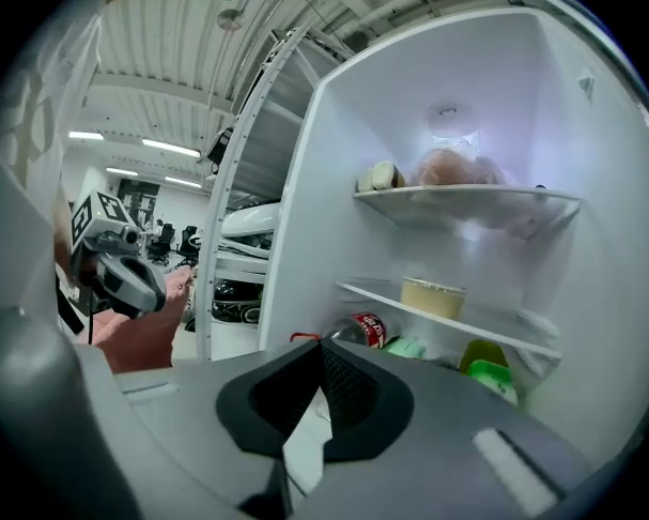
Operator: What's the camera's distance to pixel <372, 295>, in cm?
Robot: 28.6 cm.
Operator: How far is pixel <313, 199> from me, looking through this camera, in cm?
Robot: 28.6 cm.
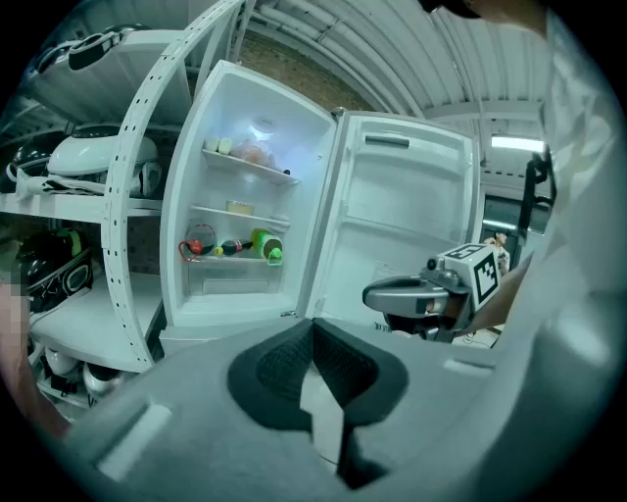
Operator: What's the camera's distance to pixel <370, 187>, in cm?
Robot: 42.1 cm.
Operator: How far is pixel <369, 188> from me, looking through this camera, in cm?
Robot: 42.3 cm.
